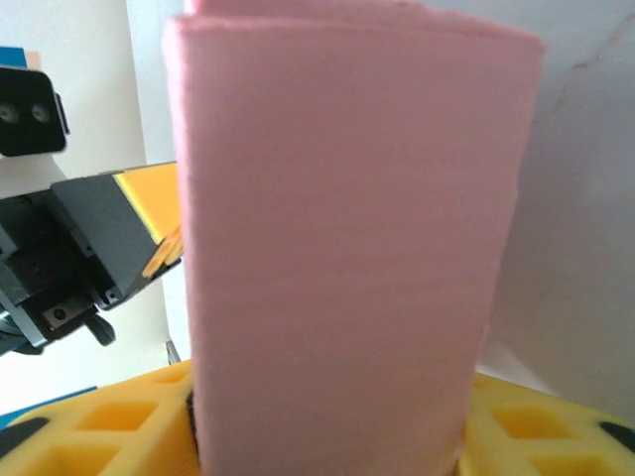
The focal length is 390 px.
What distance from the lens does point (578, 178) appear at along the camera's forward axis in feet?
0.255

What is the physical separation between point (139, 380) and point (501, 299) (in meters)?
0.086

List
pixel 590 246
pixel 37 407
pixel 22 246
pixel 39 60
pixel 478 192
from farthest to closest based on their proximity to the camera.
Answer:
pixel 37 407 > pixel 39 60 > pixel 22 246 > pixel 590 246 > pixel 478 192

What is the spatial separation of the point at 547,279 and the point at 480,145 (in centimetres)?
5.0

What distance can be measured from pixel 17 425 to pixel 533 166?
108 mm

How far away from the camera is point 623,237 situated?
73mm

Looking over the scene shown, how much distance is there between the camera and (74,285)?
0.624 feet

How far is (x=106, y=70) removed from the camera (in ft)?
1.865

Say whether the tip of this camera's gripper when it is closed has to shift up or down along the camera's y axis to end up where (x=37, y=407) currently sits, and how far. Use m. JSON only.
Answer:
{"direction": "down", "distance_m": 0.247}

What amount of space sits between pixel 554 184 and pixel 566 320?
1.18 inches

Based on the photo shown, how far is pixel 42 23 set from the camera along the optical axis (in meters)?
0.518

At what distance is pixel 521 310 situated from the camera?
94mm

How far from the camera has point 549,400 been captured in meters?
0.069

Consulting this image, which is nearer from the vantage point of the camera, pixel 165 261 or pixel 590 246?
pixel 590 246

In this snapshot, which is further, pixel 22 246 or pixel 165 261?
pixel 165 261

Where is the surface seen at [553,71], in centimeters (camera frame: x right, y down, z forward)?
(4.9, -3.4, 7.9)

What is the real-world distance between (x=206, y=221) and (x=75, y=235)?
16.2 cm

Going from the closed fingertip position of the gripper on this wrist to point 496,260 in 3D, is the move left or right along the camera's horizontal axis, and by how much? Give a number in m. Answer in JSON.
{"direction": "right", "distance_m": 0.026}

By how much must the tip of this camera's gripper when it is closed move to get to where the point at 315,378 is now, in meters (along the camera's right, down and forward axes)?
(-0.001, -0.012, -0.035)

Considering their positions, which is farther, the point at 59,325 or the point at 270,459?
the point at 59,325

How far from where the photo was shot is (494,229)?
58 mm

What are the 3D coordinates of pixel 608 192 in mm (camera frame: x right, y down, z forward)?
(56, -9, 74)

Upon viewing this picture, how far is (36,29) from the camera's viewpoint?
51.7 cm

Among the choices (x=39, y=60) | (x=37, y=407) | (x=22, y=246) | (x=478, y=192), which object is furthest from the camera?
(x=37, y=407)

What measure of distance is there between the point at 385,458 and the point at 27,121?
0.734 feet

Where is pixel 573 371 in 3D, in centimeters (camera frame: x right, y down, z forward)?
(5.7, 2.9, 8.5)

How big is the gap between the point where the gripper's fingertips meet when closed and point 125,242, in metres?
0.119
